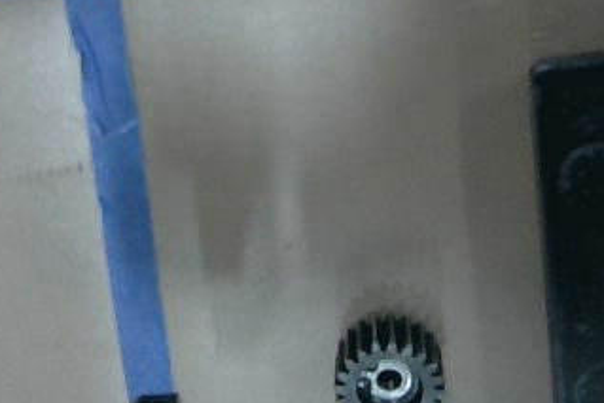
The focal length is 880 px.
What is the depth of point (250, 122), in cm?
16.6
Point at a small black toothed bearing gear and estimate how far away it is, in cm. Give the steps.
Position in the image: (387, 362)
Opposite edges: (336, 373), (442, 373)
Apparent size = 442 - 336 = 106 px
Physical size ≈ 2.1 cm
Distance from the camera = focal length × physical size / apparent size = 880 × 2.1 / 106 = 17.4 cm
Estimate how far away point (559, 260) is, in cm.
16.1
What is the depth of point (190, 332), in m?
0.179
